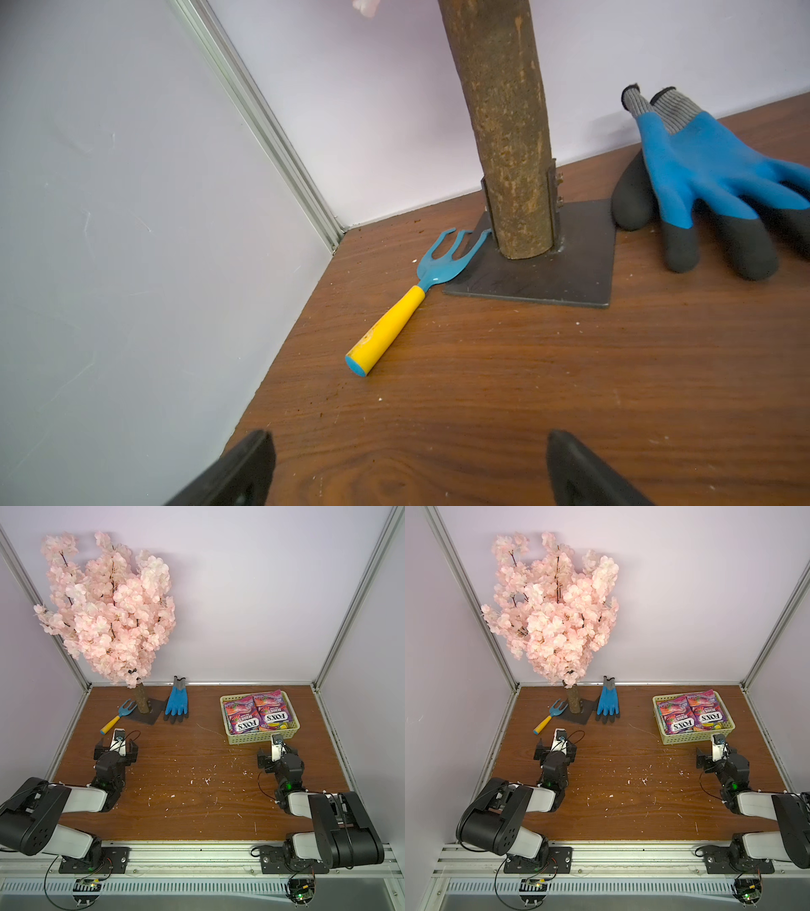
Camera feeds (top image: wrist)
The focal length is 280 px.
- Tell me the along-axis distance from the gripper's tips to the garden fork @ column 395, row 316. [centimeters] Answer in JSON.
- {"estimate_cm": 17.5}
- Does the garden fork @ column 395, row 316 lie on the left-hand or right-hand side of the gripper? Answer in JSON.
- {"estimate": "left"}
